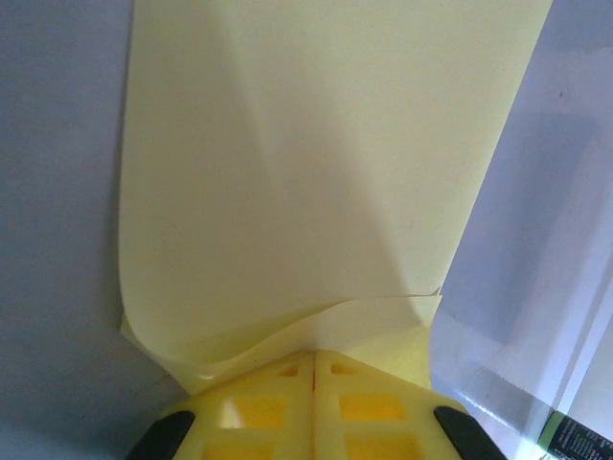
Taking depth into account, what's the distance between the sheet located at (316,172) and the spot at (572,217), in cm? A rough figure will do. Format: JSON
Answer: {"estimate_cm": 21}
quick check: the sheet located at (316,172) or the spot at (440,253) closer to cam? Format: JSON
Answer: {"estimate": "sheet located at (316,172)"}
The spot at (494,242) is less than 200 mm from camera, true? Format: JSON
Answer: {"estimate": true}
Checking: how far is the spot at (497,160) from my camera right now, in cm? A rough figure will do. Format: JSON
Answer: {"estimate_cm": 13}
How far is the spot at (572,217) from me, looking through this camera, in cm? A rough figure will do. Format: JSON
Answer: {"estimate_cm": 22}
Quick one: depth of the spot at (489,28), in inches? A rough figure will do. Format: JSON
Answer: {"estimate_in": 4}
